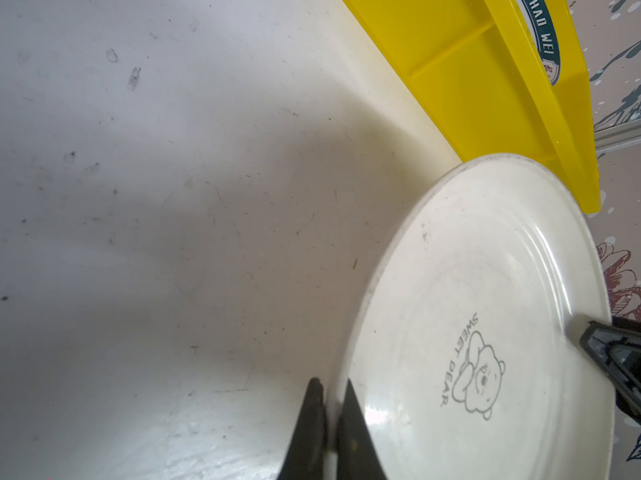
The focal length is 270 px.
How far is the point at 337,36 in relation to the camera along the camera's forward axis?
216 millimetres

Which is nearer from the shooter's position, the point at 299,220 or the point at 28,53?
the point at 28,53

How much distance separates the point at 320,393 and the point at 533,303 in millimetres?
148

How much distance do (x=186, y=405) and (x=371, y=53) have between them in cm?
27.5

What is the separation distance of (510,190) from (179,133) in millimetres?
166

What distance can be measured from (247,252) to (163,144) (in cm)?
6.2

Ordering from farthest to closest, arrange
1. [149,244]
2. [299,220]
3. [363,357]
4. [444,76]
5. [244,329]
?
1. [444,76]
2. [299,220]
3. [244,329]
4. [149,244]
5. [363,357]

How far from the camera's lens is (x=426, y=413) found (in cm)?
11.6

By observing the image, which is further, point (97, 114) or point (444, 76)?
point (444, 76)

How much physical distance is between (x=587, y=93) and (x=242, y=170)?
0.498 m

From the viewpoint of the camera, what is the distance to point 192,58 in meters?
0.143

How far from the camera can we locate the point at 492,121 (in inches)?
10.36

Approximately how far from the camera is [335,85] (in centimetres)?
20.7

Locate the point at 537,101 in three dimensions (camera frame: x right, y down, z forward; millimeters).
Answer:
(185, -111, 225)

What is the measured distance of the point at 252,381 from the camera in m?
0.144

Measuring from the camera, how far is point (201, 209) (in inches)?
5.36

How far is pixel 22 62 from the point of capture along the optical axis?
104 mm

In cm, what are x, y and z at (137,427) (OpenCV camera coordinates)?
(-7.4, 7.1, 11.4)

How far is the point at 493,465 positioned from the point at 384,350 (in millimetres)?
104

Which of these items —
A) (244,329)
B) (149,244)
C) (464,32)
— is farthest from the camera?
(464,32)

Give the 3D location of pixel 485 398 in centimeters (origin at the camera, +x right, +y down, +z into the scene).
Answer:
(8.4, 7.5, 13.8)

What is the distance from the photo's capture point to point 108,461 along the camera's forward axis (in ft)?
0.352

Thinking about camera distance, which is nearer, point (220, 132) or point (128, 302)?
point (128, 302)
